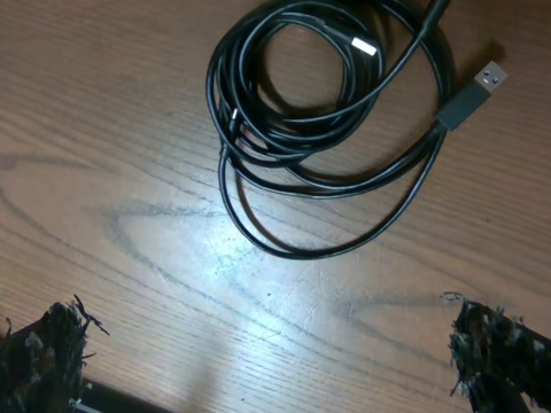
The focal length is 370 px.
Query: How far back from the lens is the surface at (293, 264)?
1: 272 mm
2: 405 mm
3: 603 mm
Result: 1
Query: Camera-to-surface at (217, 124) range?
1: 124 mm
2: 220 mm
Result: 2
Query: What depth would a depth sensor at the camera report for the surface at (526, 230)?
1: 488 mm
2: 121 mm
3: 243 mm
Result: 3
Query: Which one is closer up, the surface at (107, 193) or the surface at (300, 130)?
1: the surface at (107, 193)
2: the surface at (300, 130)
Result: 2
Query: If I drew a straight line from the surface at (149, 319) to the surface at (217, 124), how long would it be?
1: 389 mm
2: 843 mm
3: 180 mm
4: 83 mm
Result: 3
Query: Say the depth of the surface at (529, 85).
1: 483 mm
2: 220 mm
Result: 2
